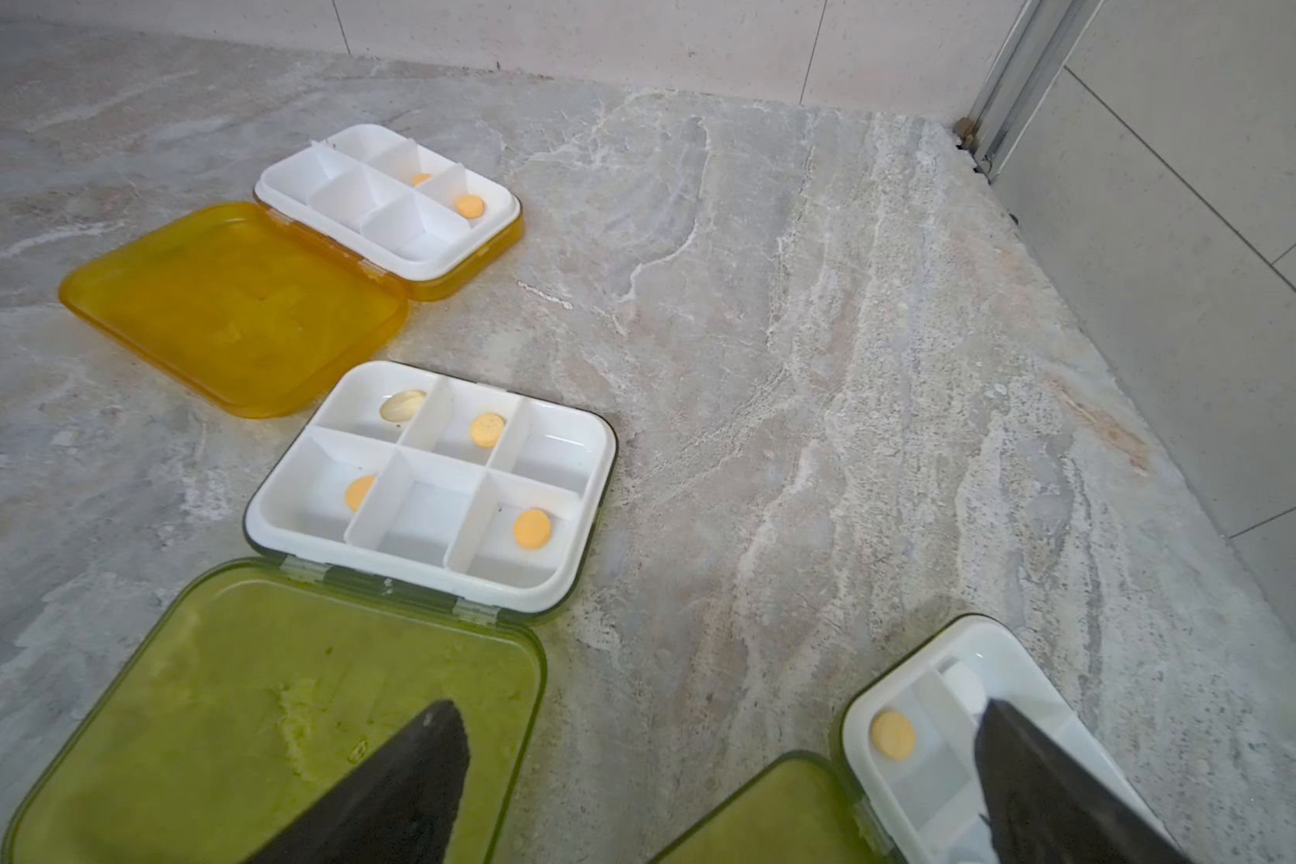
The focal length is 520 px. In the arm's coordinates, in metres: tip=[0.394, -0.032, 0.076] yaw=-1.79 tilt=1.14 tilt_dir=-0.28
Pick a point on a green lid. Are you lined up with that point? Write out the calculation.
Green lid: pixel (279, 671)
Where the gripper would land if it went straight down: (678, 775)
Gap right in the image ≈ -0.111 m
Gap up in the image ≈ 0.018 m
Image right, in the arm's axes = (cos(yaw), sin(yaw)) = (cos(-1.79), sin(-1.79)) = (-0.217, -0.976)
Image up, in the arm's axes = (-sin(yaw), cos(yaw)) = (0.976, -0.217)
Move = gap right × image right + gap up × image up = -0.111 × (-0.217, -0.976) + 0.018 × (0.976, -0.217) = (0.042, 0.104) m
New position = tip + move = (0.394, -0.032) + (0.042, 0.104) = (0.436, 0.072) m
Length of the move = √(0.042² + 0.104²) = 0.112 m
Lined up (within 0.02 m)? 0.112 ≥ 0.02, so no
